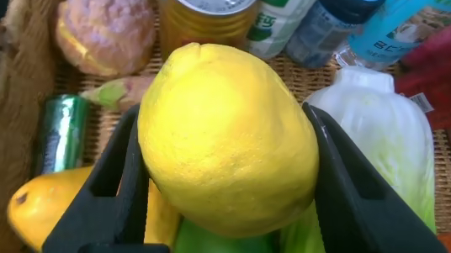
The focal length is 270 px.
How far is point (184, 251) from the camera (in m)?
0.15
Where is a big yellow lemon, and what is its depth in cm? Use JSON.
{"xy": [225, 139], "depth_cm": 8.3}
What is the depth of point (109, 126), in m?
0.22
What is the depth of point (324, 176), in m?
0.10
